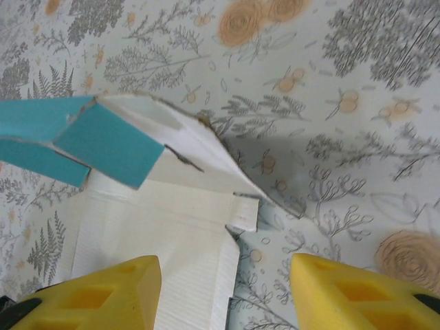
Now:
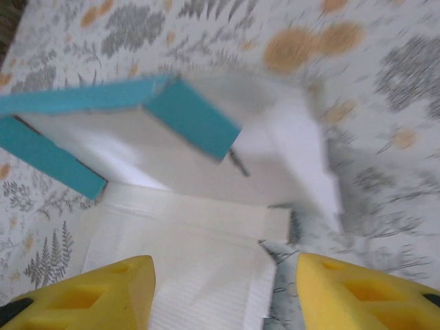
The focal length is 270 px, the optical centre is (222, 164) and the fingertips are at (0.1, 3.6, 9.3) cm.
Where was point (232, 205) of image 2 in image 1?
[199, 189]
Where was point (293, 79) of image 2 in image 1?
[247, 50]
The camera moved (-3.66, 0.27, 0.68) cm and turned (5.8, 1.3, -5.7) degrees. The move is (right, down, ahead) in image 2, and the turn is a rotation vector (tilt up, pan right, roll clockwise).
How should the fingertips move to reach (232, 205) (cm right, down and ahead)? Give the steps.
Same point in image 1: (199, 189)
Lens distortion: small
With the camera's turn undone = (199, 189) rotated by (-5.8, -1.3, 5.7) degrees = (189, 214)
Disparity in x = 189 - 232 = -43 px
Pixels from centre = 189 - 222 = -33 px
Depth = (focal length * move right - pixels from centre * move ahead) / disparity = (270 * (-3.66) - (-33) * 0.68) / (-43) = (-988.2 - (-22.44)) / (-43) = -965.76 / (-43) = 22.5 cm
Right of the camera = (x - centre x) * depth / focal length = (232 - 222) * 22.5 / 270 = 0.8 cm
Down from the camera = (y - centre y) * depth / focal length = (205 - 164) * 22.5 / 270 = 3.4 cm
Offset = (right, down, depth) - fingertips = (0.8, 3.4, 22.5) - (0.1, 3.6, 9.3) = (0.7, -0.2, 13.2) cm
Between the fingers? no
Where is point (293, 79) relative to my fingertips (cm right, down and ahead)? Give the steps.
Same point in image 1: (247, 50)
Lens distortion: small
With the camera's turn undone = (247, 50) rotated by (-5.8, -1.3, 5.7) degrees = (249, 84)
Disparity in x = 249 - 293 = -44 px
Pixels from centre = 249 - 222 = 27 px
Depth = (focal length * move right - pixels from centre * move ahead) / disparity = (270 * (-3.66) - 27 * 0.68) / (-44) = (-988.2 - 18.36) / (-44) = -1006.56 / (-44) = 22.9 cm
Right of the camera ≈ 6.2 cm
Down from the camera ≈ -7.3 cm
Offset = (right, down, depth) - fingertips = (6.2, -7.3, 22.9) - (0.1, 3.6, 9.3) = (6.1, -10.9, 13.6) cm
Between the fingers? no
